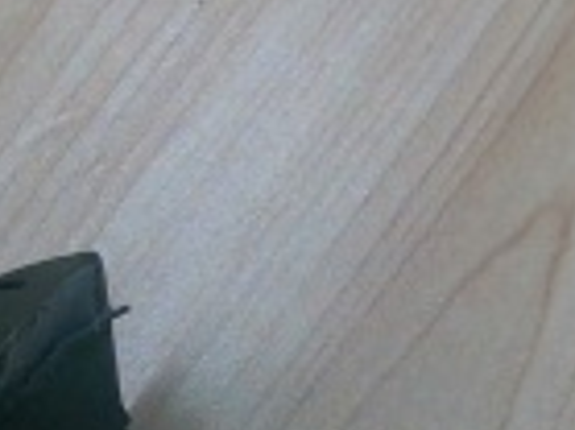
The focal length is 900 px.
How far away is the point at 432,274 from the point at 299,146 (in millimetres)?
25

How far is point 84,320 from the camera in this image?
8.7 cm

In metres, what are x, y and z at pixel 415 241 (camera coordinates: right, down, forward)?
(0.016, 0.003, 0.111)

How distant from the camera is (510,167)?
11.6 centimetres

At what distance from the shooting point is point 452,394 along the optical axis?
0.329 ft

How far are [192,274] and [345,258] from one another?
0.019 meters

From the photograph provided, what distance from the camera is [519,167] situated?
0.115m

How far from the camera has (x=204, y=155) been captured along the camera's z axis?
0.121 meters

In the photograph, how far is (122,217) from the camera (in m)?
0.117

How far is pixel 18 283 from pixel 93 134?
0.042 metres

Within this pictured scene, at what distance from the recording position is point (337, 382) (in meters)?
0.103

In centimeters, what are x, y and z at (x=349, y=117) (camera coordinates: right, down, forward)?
(0.9, -1.3, 12.2)

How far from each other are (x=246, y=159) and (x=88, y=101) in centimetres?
2.4

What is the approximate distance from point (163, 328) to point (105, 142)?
1.13 inches

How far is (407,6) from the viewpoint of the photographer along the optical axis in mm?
131

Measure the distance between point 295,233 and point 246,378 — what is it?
0.065 ft

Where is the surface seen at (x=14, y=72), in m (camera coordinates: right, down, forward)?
(-0.037, -0.019, 0.132)

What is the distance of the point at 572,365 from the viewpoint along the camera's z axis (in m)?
0.101
